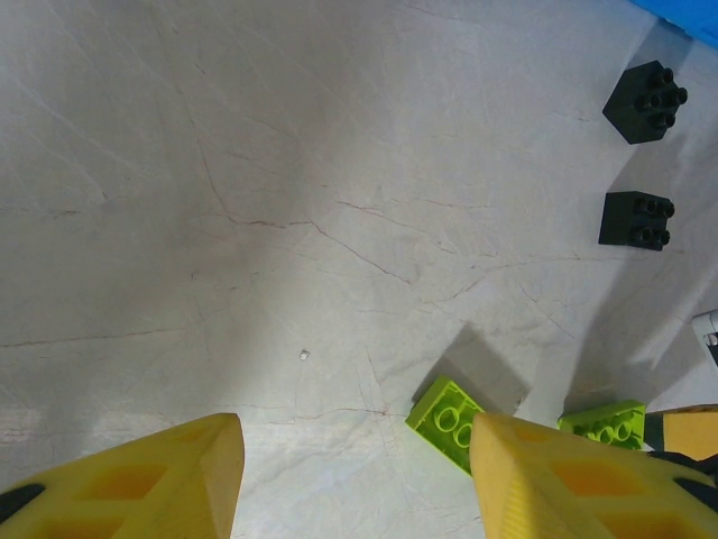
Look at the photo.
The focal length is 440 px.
forward gripper travel left to the lime-green brick at (442, 418) (cm) = 10
end effector lateral offset to the lime-green brick at (442, 418) (cm; use signs: + is right) = 5
